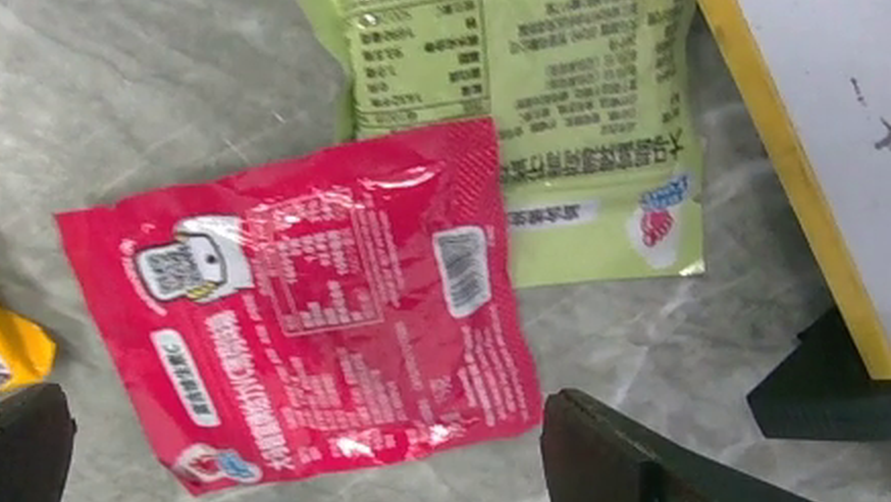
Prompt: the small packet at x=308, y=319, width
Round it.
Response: Best guess: 10 cm.

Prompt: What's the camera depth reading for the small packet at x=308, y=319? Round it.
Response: Estimated at 19 cm.

